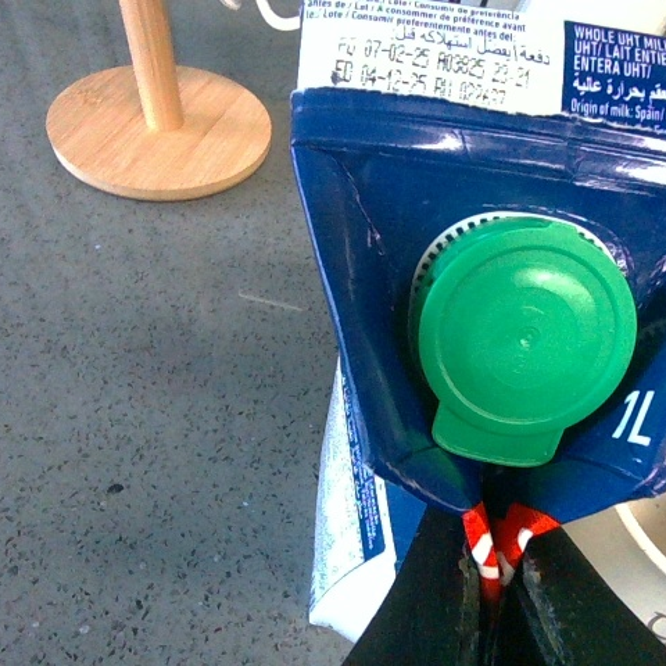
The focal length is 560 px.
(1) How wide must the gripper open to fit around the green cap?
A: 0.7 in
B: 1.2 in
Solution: B
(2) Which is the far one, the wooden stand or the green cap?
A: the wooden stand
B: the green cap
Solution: A
